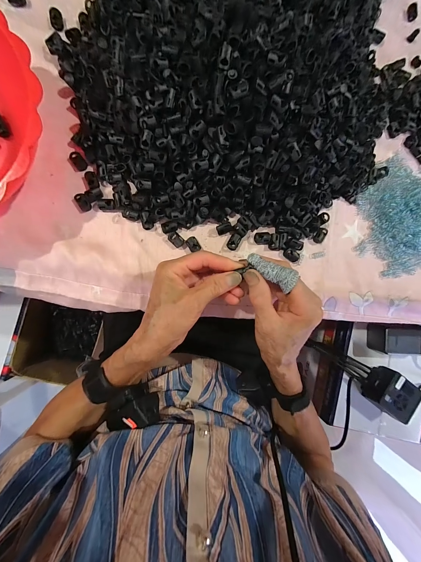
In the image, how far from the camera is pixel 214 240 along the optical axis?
29.2 cm

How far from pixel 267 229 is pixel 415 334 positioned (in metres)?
0.392

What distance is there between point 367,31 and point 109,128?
0.373 meters

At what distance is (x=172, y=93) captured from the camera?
23.2 centimetres

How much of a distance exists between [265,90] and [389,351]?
49.4 cm

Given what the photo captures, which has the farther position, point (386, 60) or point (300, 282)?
point (386, 60)

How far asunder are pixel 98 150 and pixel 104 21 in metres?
0.141

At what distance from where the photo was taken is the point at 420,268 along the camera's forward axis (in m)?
0.320

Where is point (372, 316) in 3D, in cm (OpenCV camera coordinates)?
(23.9, 5.3, 33.0)

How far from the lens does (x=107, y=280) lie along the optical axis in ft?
0.908

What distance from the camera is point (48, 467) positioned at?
223 mm

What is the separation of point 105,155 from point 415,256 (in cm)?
43.3

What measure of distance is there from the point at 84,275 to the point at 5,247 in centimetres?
9.4

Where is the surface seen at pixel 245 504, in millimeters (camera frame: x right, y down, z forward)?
(31, 200, 201)

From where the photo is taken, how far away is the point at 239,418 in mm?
295

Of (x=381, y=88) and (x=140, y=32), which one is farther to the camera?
(x=381, y=88)

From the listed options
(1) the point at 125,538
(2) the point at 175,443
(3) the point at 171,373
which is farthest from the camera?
(3) the point at 171,373

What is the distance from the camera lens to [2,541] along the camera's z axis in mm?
156

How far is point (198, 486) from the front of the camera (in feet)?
0.632

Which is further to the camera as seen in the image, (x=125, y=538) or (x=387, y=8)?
(x=387, y=8)

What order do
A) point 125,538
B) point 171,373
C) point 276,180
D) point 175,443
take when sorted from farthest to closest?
point 171,373 > point 276,180 > point 175,443 > point 125,538

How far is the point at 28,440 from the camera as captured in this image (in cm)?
25.3

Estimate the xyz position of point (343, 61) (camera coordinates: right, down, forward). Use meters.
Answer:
(0.159, -0.264, 0.269)
